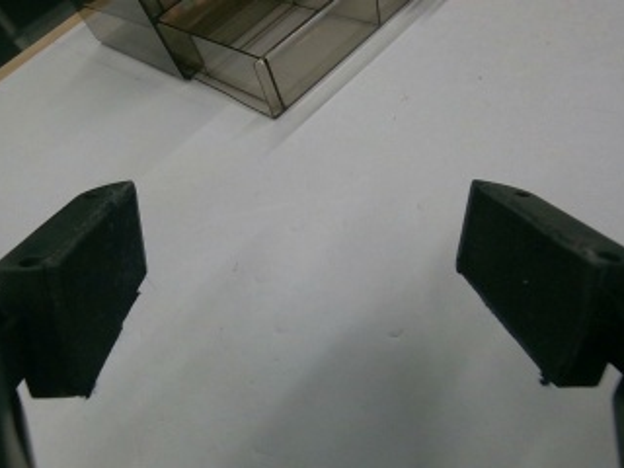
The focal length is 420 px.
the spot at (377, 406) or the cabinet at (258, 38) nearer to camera The spot at (377, 406)
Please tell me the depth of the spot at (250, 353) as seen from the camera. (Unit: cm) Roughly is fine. 13 cm
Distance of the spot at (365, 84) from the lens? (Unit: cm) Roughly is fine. 20 cm
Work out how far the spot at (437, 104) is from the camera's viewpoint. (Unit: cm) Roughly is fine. 18 cm
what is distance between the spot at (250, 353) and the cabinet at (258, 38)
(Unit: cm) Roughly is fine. 19 cm
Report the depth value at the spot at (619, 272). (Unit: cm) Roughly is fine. 7 cm
